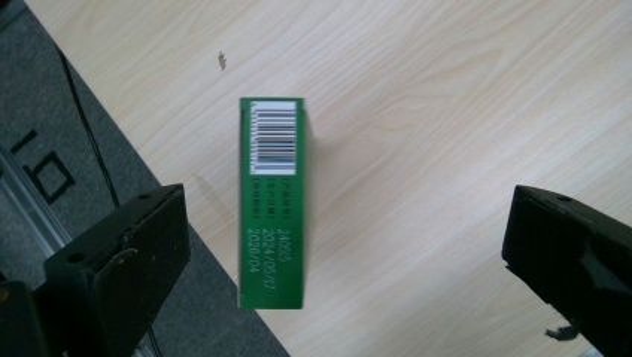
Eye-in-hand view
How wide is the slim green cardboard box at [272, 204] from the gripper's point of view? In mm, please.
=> 27
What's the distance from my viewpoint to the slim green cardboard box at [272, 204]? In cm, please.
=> 13.8
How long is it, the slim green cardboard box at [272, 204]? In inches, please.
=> 3.6
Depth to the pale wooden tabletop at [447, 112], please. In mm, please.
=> 270
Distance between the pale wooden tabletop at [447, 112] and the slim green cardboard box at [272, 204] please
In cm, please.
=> 19.6
